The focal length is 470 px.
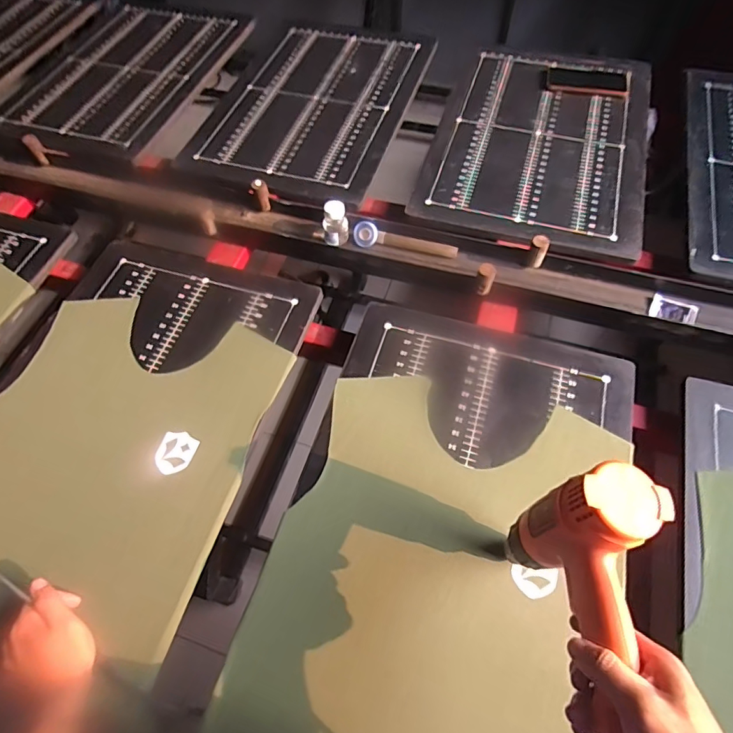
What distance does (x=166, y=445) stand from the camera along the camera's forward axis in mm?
624

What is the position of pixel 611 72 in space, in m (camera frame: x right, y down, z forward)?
(0.510, -0.610, 0.972)

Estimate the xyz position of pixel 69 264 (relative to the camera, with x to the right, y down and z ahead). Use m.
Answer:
(-0.539, -0.185, 0.849)

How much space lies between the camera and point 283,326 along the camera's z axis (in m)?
0.714

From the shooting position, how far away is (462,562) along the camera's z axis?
54.4 centimetres

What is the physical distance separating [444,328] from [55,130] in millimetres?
891

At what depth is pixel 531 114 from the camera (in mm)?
929

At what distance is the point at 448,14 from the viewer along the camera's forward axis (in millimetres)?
1915

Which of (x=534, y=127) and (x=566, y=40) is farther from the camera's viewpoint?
(x=566, y=40)

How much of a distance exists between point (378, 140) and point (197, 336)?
52.1 cm

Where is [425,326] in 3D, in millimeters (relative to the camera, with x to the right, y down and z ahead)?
(90, -61, 717)

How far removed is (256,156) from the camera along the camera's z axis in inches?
36.29

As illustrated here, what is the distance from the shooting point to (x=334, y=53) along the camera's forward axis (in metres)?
1.054

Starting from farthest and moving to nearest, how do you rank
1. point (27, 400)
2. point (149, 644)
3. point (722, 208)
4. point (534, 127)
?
point (534, 127) → point (722, 208) → point (27, 400) → point (149, 644)

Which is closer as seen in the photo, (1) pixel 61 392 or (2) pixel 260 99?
(1) pixel 61 392

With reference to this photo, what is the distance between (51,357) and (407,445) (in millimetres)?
543

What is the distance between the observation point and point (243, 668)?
1.616 feet

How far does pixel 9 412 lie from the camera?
0.653m

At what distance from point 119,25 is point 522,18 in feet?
5.057

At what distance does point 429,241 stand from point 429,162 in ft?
0.716

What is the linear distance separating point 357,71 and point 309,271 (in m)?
0.778

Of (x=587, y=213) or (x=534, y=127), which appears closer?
(x=587, y=213)

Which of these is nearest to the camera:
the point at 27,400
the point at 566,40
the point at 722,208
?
the point at 27,400
